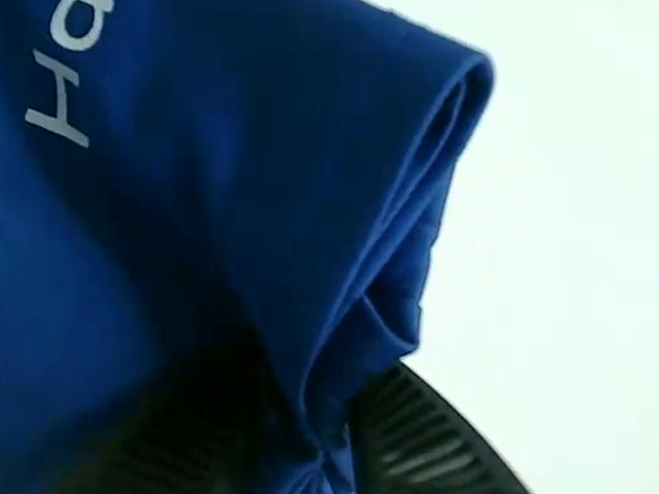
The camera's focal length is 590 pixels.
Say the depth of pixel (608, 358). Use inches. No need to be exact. Close to 12 inches.
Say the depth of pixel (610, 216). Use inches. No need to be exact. Close to 12 inches.
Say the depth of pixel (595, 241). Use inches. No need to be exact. Close to 12 inches.
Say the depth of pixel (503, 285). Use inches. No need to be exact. Close to 11 inches.
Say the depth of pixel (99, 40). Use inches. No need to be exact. Close to 5 inches.
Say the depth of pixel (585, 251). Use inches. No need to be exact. Close to 12 inches.
